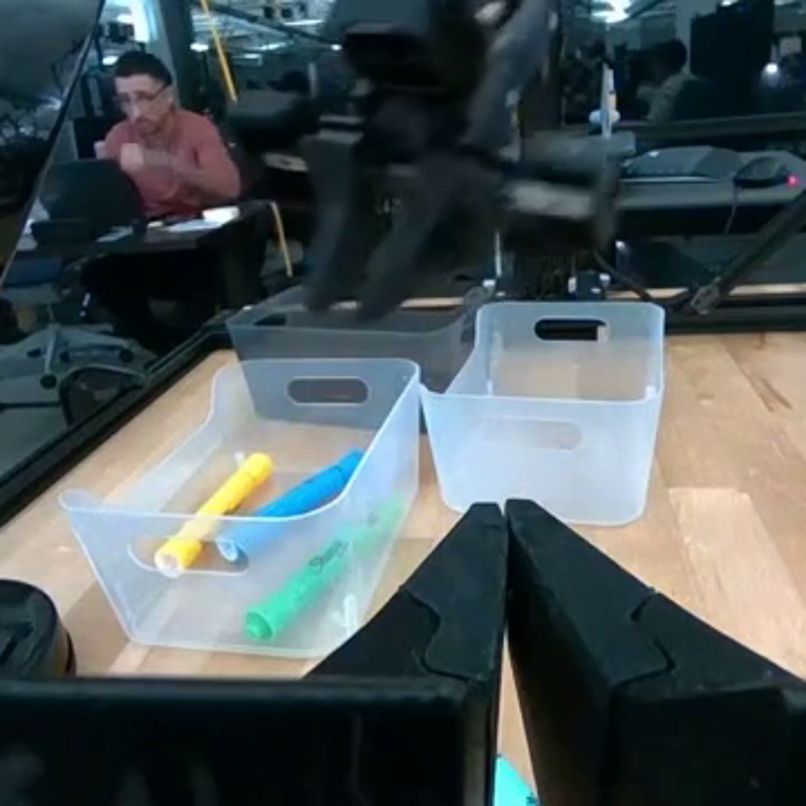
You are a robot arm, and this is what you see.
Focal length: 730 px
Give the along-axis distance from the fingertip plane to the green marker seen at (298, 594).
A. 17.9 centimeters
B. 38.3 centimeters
A

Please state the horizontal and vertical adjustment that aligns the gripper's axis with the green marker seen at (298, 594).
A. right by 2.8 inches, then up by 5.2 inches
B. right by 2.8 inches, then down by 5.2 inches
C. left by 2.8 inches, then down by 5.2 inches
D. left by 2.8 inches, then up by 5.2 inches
C

